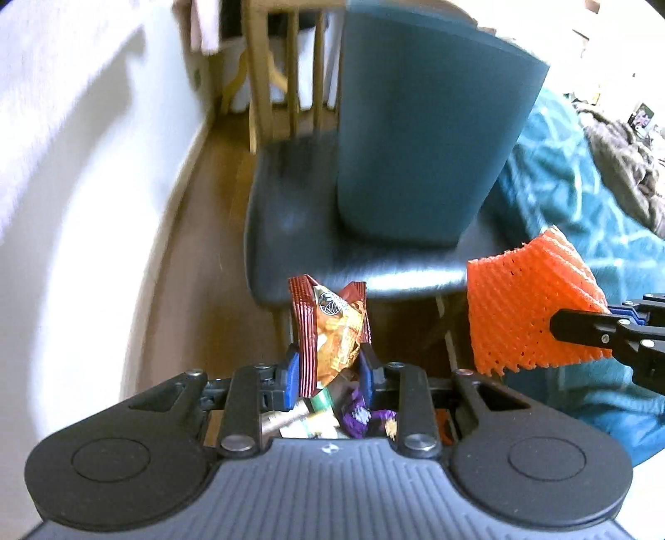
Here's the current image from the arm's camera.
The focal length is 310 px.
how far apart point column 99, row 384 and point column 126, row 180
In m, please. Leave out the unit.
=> 0.51
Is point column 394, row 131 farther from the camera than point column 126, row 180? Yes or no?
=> No
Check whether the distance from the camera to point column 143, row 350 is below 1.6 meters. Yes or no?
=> Yes
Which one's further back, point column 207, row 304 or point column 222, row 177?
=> point column 222, row 177
